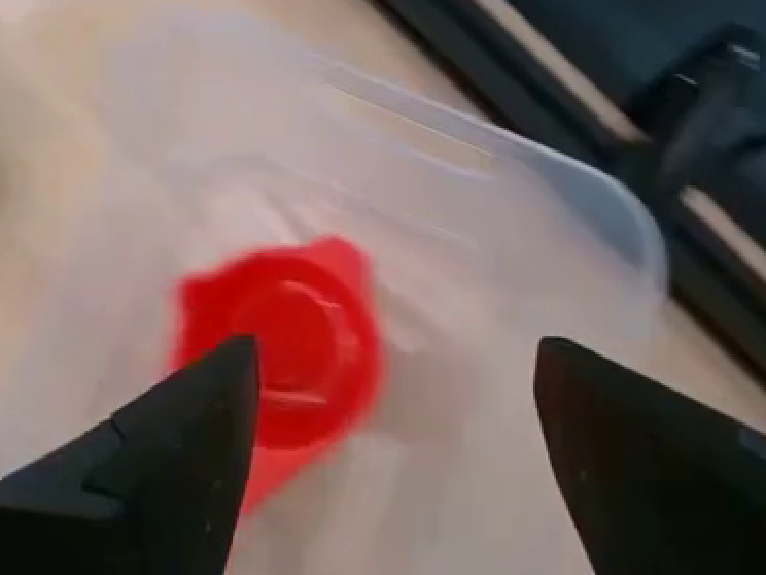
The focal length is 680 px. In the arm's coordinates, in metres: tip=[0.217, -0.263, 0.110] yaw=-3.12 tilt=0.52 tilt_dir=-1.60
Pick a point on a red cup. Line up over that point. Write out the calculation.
Red cup: at (316, 345)
Going straight down, the gripper lands at: (362, 371)
Offset right in the picture ≈ -0.013 m
Offset up in the picture ≈ 0.007 m
Picture right, in the arm's axes = (cos(yaw), sin(yaw)) = (cos(-3.12), sin(-3.12)) = (-1.000, -0.022)
Picture up, in the arm's axes = (-sin(yaw), cos(yaw)) = (0.022, -1.000)
Move = offset right * picture right + offset up * picture up = -0.013 * (-1.000, -0.022) + 0.007 * (0.022, -1.000) = (0.013, -0.007) m
Target = tip + move = (0.217, -0.263) + (0.013, -0.007) = (0.230, -0.270) m
Distance to move = sqrt(0.013^2 + (-0.007)^2) = 0.015 m
Lined up already (within 0.02 m)? 0.015 < 0.02, so yes
